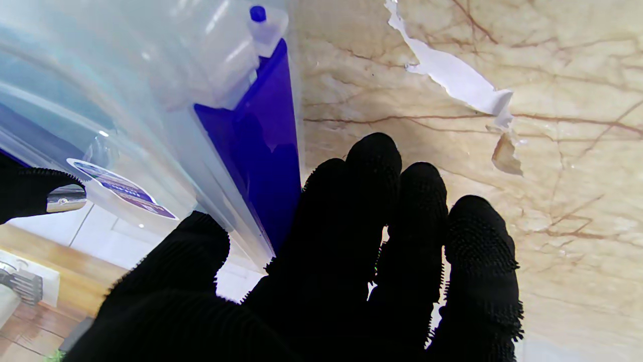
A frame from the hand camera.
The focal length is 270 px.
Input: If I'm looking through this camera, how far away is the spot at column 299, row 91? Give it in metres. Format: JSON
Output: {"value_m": 0.138}
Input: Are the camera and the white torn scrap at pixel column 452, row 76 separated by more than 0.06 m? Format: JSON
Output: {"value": true}
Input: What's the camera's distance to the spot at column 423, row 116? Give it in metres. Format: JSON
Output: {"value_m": 0.125}
